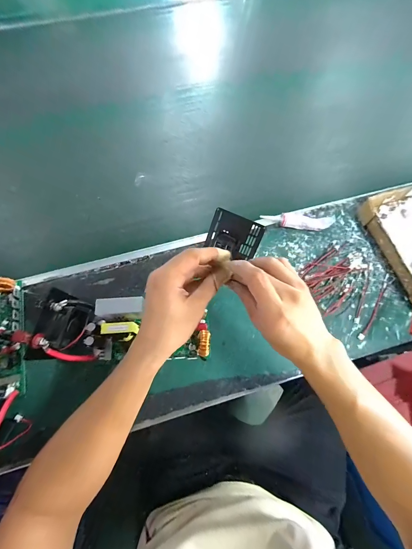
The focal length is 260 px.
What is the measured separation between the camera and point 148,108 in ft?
4.535

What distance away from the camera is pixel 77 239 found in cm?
128.8

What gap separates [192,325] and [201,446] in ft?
1.198

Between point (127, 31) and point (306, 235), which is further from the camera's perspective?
point (127, 31)

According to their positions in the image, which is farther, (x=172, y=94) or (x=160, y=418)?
(x=172, y=94)

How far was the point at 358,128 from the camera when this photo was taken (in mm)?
1563

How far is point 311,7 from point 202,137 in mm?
746

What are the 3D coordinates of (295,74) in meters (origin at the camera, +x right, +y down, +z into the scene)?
(0.518, -1.157, 1.510)

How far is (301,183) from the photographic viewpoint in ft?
5.800

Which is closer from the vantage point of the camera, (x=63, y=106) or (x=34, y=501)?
(x=34, y=501)

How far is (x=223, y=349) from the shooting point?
415mm

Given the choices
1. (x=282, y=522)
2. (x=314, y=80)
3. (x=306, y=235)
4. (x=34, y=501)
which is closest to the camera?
(x=34, y=501)

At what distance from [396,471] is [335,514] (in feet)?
0.935

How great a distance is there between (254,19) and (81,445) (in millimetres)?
1739

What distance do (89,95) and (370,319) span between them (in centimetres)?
139.3

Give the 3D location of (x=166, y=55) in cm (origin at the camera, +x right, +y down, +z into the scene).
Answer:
(-19.6, -108.3, 129.7)

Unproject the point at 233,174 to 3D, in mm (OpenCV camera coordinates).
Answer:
(181, -649, 1682)

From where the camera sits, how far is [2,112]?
0.872 meters

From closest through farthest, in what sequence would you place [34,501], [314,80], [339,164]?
[34,501] < [314,80] < [339,164]

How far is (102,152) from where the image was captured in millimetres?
1325

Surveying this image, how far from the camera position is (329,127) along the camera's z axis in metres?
1.616

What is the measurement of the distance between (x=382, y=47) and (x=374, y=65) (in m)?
0.068

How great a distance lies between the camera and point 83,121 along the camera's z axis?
116.8cm
